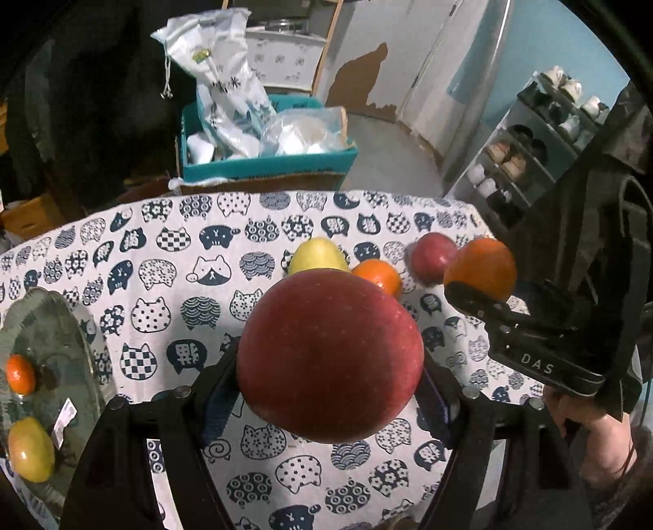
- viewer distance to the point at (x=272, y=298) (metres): 0.086
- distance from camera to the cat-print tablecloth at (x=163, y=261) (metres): 0.225
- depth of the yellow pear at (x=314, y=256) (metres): 0.237
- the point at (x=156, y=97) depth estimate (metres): 0.309
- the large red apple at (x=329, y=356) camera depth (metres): 0.074
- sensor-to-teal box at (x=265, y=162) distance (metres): 0.402
